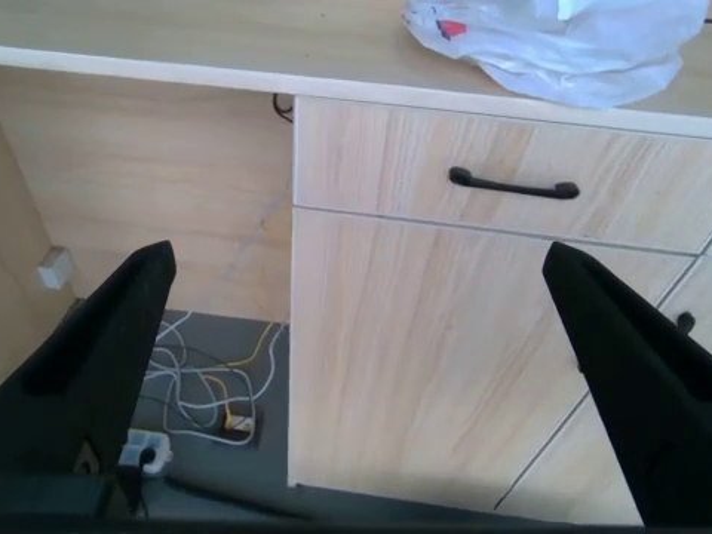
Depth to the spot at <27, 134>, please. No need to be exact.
about 1053 mm
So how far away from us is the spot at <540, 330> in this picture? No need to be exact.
about 665 mm
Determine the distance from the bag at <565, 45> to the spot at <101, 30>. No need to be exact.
about 451 mm
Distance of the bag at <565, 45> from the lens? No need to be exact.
about 412 mm
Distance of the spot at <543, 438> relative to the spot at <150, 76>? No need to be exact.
about 801 mm
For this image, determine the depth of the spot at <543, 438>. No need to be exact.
about 851 mm
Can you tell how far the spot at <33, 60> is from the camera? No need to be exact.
about 454 mm
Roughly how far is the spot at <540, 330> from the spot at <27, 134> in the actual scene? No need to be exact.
about 1112 mm
